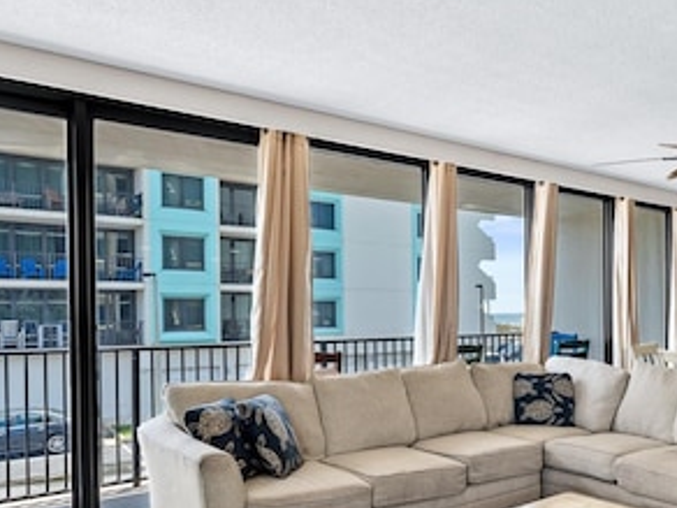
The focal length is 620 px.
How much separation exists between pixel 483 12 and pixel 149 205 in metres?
3.00

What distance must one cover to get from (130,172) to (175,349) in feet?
4.49

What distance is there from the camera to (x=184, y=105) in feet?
12.3

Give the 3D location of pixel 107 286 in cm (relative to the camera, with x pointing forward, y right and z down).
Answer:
(406, -126, 21)

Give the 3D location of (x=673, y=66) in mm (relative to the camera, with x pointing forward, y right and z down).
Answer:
(2850, 1655, -943)

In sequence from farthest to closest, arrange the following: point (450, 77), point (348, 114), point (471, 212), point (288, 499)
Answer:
point (471, 212) > point (348, 114) > point (450, 77) > point (288, 499)

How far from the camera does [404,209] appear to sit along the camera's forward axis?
5.59m

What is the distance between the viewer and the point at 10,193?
390 cm

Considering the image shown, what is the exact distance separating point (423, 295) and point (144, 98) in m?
2.06

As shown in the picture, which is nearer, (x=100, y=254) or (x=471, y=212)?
(x=100, y=254)

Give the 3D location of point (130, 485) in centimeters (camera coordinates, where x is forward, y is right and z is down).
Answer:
(487, -141, 169)

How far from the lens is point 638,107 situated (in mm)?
3492

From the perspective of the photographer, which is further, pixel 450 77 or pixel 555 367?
pixel 555 367

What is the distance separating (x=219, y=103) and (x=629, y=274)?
3.77 m

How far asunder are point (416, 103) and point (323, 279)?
1988 millimetres

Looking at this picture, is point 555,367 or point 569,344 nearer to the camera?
point 555,367

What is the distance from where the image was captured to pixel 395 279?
5.54 m

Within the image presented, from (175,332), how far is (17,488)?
1384 mm

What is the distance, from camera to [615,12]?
2409mm

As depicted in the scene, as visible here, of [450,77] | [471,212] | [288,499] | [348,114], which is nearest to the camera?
[288,499]

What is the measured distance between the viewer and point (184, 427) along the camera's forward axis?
312 centimetres

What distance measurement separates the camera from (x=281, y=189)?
12.8 feet

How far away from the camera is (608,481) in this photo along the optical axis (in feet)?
9.97
